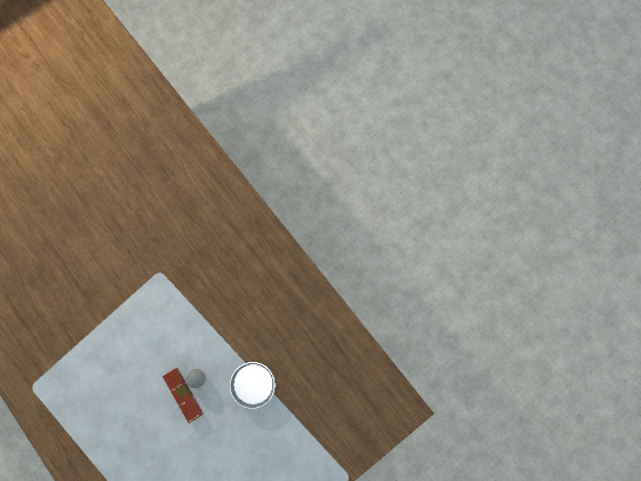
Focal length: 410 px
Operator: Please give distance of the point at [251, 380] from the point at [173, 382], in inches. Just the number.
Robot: 6.9
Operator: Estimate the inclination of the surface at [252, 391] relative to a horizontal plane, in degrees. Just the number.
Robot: 0
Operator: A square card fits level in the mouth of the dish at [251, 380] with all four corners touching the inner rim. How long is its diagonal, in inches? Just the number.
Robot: 3.8
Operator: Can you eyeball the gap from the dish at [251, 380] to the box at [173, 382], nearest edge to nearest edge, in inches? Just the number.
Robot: 3.1
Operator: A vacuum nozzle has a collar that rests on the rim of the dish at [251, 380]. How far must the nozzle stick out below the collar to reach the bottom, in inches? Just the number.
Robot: 0.9
